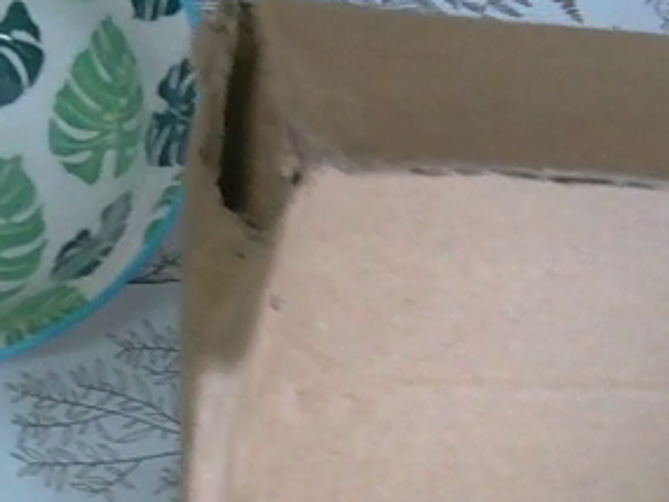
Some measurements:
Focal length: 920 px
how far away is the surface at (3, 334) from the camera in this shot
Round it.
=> 7 in
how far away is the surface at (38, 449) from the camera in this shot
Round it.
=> 9 in
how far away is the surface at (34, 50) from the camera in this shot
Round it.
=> 9 in
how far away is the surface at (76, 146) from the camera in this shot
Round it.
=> 9 in
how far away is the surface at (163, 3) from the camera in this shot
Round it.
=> 8 in
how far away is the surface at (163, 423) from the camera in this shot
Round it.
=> 9 in
